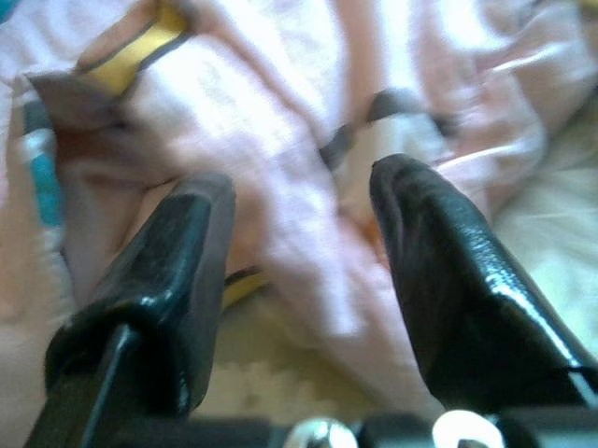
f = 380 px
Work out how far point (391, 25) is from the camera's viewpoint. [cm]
~16.1 centimeters

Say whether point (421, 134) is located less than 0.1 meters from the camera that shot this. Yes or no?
no

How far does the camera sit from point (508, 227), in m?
~0.182 meters

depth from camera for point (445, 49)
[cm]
~16.4 centimeters

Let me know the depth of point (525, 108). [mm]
~164 millimeters

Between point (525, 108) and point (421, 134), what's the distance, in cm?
~5.4 centimeters

